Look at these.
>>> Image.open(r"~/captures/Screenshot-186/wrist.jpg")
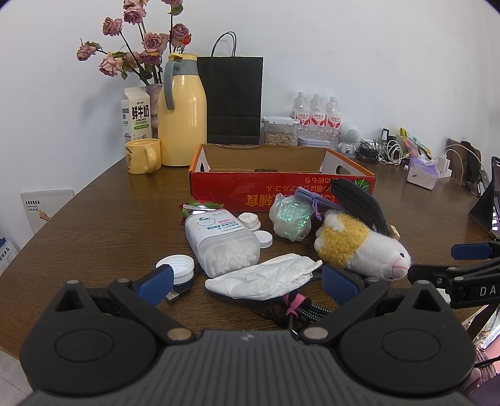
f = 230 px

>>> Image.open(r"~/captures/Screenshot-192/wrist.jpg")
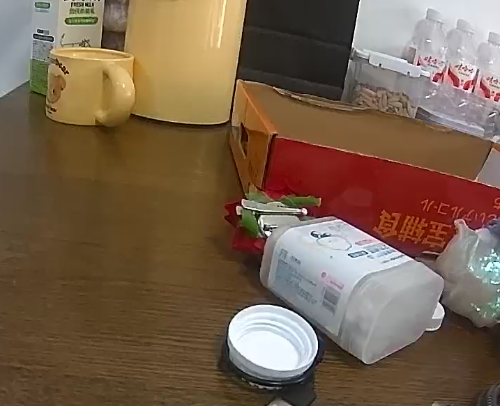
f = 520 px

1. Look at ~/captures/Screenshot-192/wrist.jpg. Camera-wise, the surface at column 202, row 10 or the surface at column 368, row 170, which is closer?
surface at column 368, row 170
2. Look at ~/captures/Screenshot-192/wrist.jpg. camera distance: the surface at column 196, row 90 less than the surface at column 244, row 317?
No.
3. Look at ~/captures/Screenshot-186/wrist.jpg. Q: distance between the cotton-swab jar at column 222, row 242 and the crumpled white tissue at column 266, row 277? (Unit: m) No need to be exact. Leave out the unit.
0.06
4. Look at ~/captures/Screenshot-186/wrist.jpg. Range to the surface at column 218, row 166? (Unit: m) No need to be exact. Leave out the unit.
0.56
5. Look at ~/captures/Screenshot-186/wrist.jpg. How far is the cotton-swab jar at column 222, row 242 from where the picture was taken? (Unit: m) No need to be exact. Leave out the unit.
0.23
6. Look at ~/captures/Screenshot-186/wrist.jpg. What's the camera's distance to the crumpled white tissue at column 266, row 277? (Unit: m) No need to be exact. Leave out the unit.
0.21
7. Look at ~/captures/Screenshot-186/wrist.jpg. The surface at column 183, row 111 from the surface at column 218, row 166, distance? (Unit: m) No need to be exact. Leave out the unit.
0.17
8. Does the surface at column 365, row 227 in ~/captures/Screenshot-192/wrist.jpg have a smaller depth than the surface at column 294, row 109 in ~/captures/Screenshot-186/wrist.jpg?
Yes.
